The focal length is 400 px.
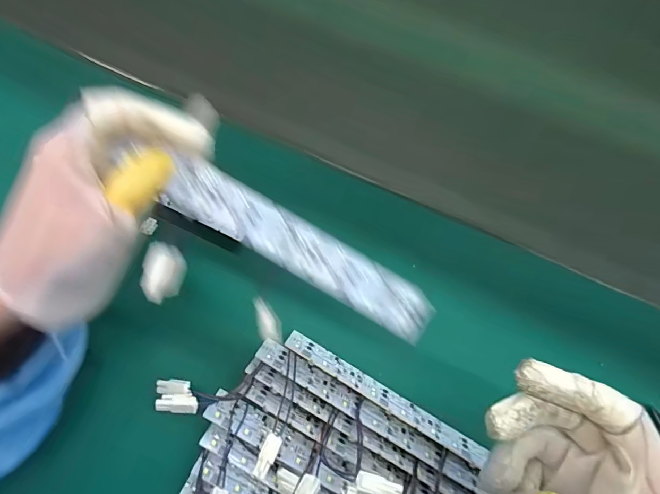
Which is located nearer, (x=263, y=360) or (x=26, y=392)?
(x=26, y=392)

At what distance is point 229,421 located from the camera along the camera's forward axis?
0.280m

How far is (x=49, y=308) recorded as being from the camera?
196 mm

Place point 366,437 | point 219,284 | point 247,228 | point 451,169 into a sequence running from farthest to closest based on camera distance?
point 451,169, point 219,284, point 366,437, point 247,228

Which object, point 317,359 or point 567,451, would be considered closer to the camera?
point 567,451

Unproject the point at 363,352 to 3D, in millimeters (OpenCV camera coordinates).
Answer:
(77, 256, 987)

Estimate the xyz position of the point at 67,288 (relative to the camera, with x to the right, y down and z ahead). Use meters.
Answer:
(-0.136, 0.021, 0.199)

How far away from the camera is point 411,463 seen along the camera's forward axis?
283mm

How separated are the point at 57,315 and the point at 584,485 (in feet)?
0.920

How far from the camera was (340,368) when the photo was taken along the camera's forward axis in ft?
0.987

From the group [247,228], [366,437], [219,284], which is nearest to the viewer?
[247,228]

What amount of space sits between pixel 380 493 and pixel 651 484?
4.91 inches

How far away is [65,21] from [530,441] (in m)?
0.816

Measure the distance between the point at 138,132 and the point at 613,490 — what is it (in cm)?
28.5

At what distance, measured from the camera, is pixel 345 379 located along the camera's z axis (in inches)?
11.58

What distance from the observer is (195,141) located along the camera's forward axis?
214 mm

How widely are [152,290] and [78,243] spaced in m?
0.047

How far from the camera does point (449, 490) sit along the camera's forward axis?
28.3cm

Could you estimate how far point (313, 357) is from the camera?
29.6cm

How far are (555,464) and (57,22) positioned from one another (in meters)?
0.825

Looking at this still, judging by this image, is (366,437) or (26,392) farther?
(366,437)

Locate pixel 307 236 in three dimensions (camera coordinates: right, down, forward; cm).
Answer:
(-1.4, -0.6, 22.7)

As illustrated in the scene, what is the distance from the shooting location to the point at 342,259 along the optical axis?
229mm
